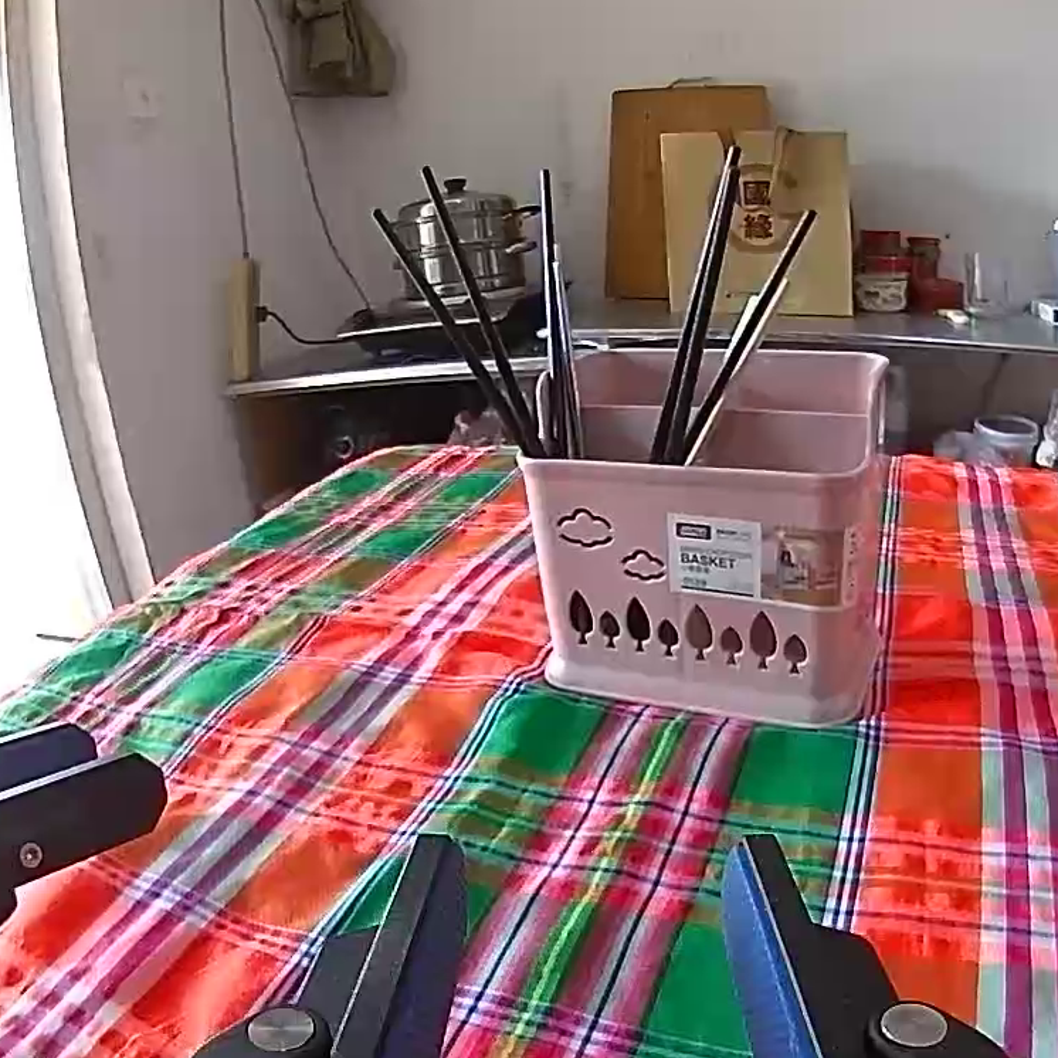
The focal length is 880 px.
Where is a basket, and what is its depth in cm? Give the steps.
Position in the image: (716, 583)
Edge pixels: (531, 529), (874, 540)
Apparent size = √((874 - 531)² + (540 - 529)²) = 343 px
Physical size ≈ 14.7 cm
Distance from the camera = focal length × physical size / apparent size = 880 × 14.7 / 343 = 37.7 cm
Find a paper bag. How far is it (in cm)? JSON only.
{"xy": [794, 173], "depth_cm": 125.6}
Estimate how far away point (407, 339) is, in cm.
142.4
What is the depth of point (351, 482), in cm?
72.8
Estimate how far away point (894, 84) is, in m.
1.34
